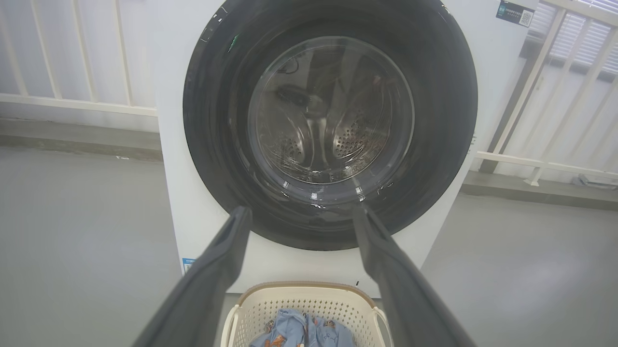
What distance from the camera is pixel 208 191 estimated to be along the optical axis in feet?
1.287

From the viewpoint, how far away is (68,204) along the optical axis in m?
0.748

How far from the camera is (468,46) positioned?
1.057 feet

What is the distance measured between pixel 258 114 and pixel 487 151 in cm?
137.7

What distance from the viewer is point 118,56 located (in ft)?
3.118

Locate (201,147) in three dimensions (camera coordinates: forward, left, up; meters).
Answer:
(0.362, 0.164, 0.030)

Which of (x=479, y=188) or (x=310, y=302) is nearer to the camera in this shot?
(x=310, y=302)

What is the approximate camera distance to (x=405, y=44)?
329 mm

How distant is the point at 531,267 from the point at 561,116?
80.6cm

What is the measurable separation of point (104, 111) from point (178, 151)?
3.541 feet

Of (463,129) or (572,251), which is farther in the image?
(572,251)

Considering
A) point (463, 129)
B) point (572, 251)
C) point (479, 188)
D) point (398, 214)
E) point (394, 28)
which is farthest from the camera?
point (479, 188)

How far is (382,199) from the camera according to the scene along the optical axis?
44.8 centimetres

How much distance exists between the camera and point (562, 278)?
30.30 inches

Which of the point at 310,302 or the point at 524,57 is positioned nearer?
the point at 310,302

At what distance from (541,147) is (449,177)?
1245 millimetres

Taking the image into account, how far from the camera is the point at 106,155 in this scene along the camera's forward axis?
1043 millimetres

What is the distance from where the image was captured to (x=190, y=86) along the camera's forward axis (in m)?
0.323

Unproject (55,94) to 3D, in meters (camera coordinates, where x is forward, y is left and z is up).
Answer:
(0.978, 1.108, 0.319)

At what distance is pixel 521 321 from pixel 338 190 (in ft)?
2.106

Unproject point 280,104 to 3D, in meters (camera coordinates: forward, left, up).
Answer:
(0.398, 0.048, 0.104)

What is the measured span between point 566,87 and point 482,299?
3.608 ft

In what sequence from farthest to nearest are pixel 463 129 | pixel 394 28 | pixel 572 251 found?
1. pixel 572 251
2. pixel 463 129
3. pixel 394 28
